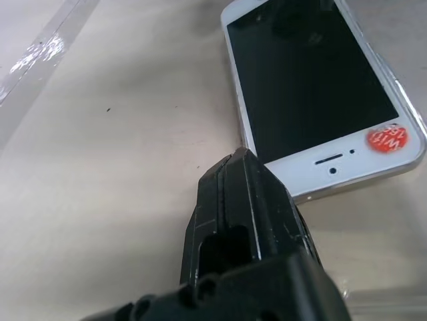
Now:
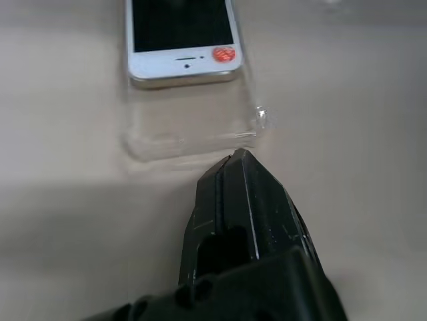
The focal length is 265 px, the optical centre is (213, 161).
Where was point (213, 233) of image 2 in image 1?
on the gripper
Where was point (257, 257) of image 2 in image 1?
on the gripper
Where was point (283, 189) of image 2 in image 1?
on the gripper
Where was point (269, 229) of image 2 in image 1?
on the gripper
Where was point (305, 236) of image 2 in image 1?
on the gripper
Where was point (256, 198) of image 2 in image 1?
on the gripper
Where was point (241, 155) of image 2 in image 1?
on the gripper
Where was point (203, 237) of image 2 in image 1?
on the gripper
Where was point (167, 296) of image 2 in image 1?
on the gripper
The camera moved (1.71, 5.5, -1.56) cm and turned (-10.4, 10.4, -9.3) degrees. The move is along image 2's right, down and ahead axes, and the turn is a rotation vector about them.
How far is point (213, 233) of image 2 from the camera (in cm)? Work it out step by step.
Match in image 1: it moves with the camera, so can't triangulate
Estimated depth ≈ 6.3 cm
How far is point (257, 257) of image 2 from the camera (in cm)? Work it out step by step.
Match in image 1: it moves with the camera, so can't triangulate
Estimated depth ≈ 5.5 cm
